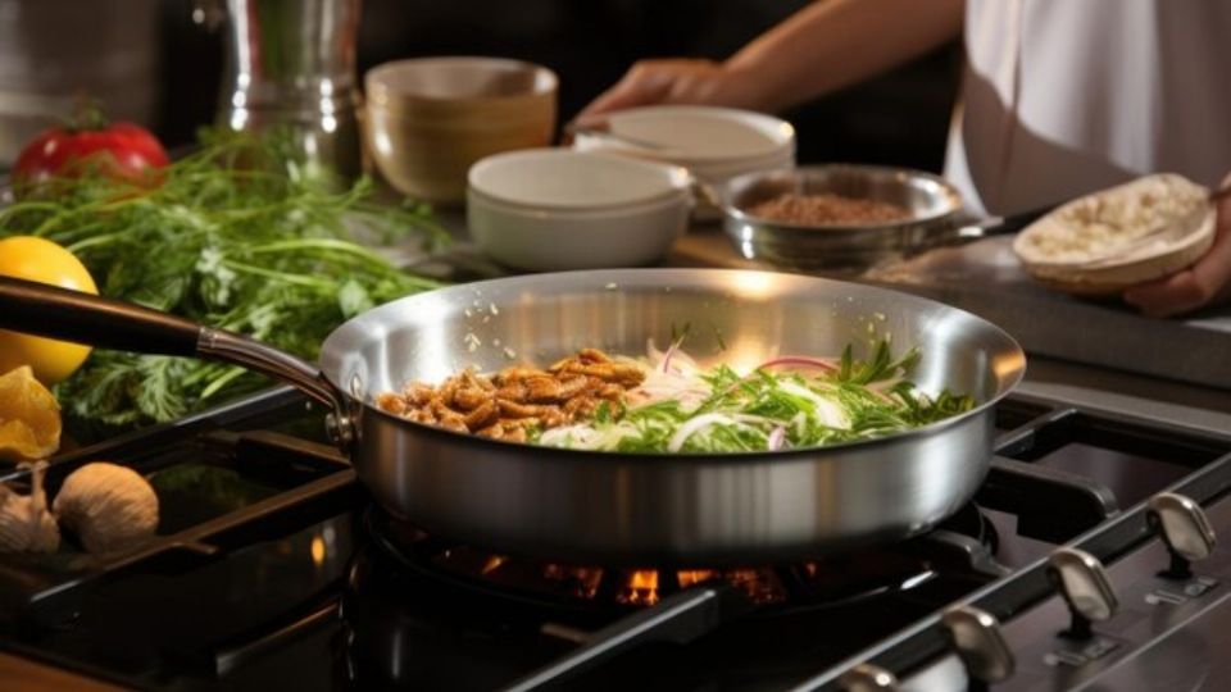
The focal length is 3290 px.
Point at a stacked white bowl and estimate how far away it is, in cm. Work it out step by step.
Pixel: (576, 208)
Endpoints: (466, 208), (691, 208)
Span in pixels = 691 - 466 = 225 px
Real span ≈ 12.4 cm
Depth = focal length * real span / span in pixels = 3290 * 12.4 / 225 = 181.3 cm
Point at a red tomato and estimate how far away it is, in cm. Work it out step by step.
Pixel: (91, 151)
Endpoints: (17, 158), (163, 149)
Span in pixels = sqrt((163 - 17)^2 + (158 - 149)^2) = 146 px
Real span ≈ 8.7 cm
Depth = focal length * real span / span in pixels = 3290 * 8.7 / 146 = 196.0 cm
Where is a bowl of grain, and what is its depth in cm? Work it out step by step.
Pixel: (836, 215)
Endpoints: (723, 218), (959, 210)
Span in pixels = sqrt((959 - 723)^2 + (218 - 210)^2) = 236 px
Real span ≈ 12.9 cm
Depth = focal length * real span / span in pixels = 3290 * 12.9 / 236 = 179.8 cm
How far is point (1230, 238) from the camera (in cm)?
166.8
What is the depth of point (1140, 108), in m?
1.947
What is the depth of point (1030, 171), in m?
1.988
